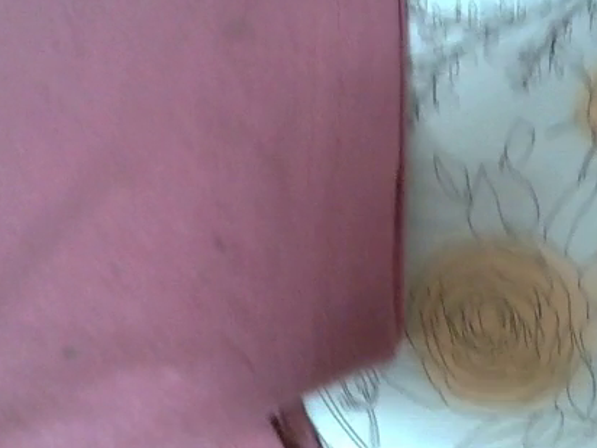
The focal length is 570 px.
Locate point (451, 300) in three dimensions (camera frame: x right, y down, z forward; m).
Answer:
(0.035, 0.018, 0.127)

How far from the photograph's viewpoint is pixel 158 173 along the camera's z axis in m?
0.16

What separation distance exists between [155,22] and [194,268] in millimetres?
68

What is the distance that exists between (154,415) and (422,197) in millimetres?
91

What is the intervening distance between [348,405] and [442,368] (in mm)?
24

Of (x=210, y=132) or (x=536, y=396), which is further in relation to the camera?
(x=210, y=132)

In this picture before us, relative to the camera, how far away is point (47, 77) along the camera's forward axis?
0.17 m

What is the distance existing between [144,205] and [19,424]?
0.247ft

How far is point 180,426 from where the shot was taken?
148mm

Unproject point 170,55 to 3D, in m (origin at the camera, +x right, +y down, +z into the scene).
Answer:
(-0.034, -0.045, 0.159)

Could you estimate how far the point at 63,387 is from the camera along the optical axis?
16.2cm

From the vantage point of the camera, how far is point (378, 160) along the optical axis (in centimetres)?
13.6

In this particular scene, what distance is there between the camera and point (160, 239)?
0.15m

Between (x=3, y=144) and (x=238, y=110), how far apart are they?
7.8 centimetres

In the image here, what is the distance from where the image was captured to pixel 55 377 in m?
0.16

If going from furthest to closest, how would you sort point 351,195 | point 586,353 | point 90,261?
point 90,261 > point 351,195 > point 586,353

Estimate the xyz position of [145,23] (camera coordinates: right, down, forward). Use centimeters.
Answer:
(-4.2, -5.5, 16.2)

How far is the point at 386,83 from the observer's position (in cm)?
13.7

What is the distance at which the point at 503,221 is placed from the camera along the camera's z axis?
124 millimetres

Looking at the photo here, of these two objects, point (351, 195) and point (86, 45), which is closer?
point (351, 195)

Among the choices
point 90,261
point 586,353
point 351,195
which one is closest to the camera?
point 586,353

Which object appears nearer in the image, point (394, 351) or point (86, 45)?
point (394, 351)

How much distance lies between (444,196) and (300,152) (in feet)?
0.12
